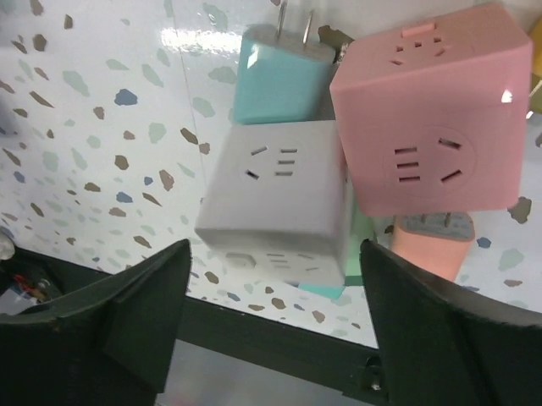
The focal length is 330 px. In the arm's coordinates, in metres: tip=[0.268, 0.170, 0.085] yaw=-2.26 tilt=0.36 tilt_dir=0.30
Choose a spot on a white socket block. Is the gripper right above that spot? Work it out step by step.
White socket block: pixel (275, 213)
Going straight down, the gripper lands at: (274, 248)
Error right in the image ~ 0.003 m
Error up in the image ~ 0.029 m
Image right, in the arm's axes = (cos(yaw), sin(yaw)) = (cos(-2.26), sin(-2.26)) = (-0.636, -0.772)
Image up, in the arm's axes = (-sin(yaw), cos(yaw)) = (0.772, -0.636)
Move = error right * image right + error up * image up = 0.003 * (-0.636, -0.772) + 0.029 * (0.772, -0.636) = (0.020, -0.021) m
Goal = tip + move = (0.268, 0.170) + (0.020, -0.021) = (0.288, 0.149) m
Length of the move = sqrt(0.020**2 + (-0.021)**2) = 0.029 m
Lined up (within 0.02 m)? 0.029 >= 0.02, so no
